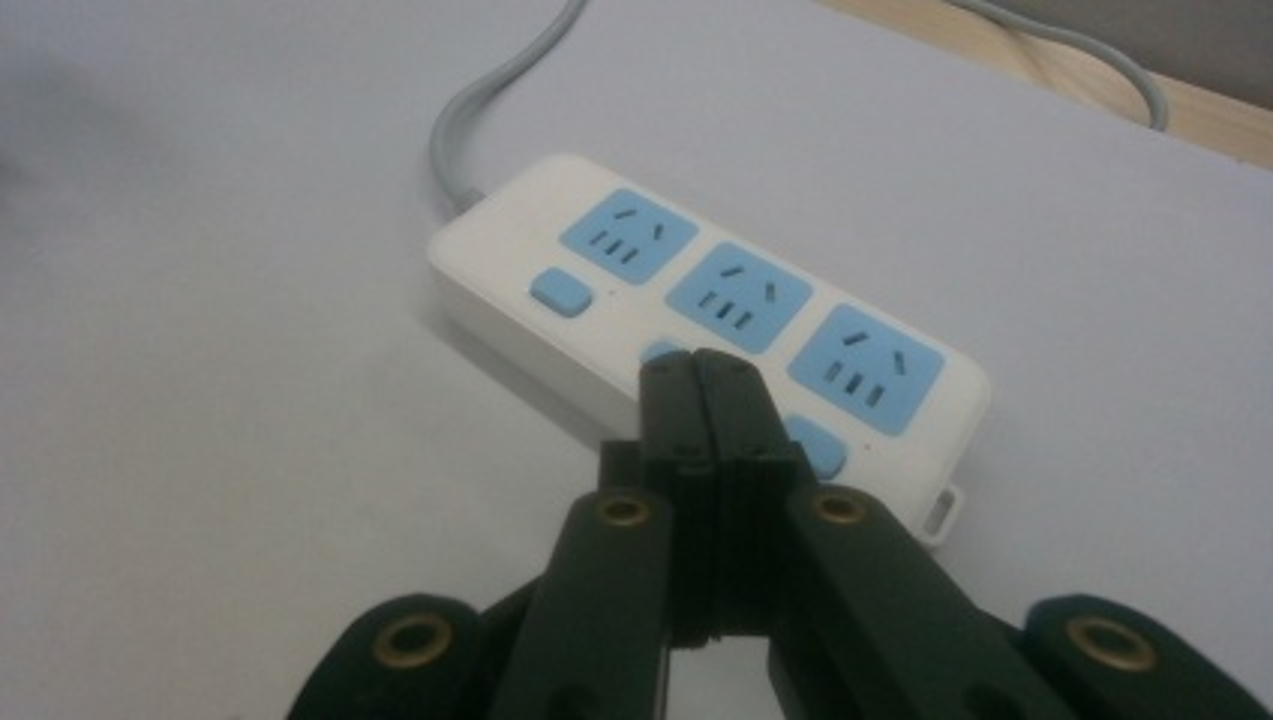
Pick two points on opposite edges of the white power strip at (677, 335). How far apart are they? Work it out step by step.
True span ≈ 16.3 cm
Endpoints: (455, 224), (949, 471)
Apparent span = sqrt((949 - 455)^2 + (471 - 224)^2) = 552 px
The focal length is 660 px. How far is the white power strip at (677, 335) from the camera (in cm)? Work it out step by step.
Distance = focal length * true span / apparent span = 660 * 16.3 / 552 = 19.5 cm
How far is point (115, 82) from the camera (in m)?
0.311
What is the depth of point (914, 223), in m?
0.259
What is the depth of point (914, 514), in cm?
15.7
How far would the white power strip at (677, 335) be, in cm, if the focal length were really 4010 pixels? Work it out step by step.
Distance = focal length * true span / apparent span = 4010 * 16.3 / 552 = 118.4 cm
